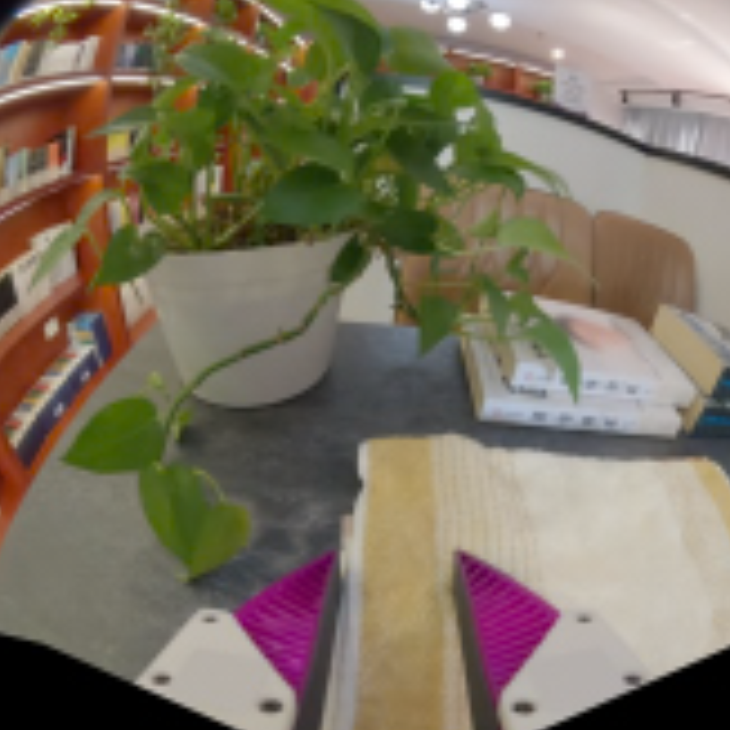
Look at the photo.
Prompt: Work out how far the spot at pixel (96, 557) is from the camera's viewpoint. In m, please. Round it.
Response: 0.17 metres

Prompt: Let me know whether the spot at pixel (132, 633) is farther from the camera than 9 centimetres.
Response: yep

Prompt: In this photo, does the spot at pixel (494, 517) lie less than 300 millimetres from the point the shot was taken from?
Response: yep

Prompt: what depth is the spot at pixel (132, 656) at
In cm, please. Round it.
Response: 13 centimetres

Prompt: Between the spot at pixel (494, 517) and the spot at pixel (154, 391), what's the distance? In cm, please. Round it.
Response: 29 centimetres

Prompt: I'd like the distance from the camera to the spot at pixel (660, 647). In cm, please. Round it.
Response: 12 centimetres

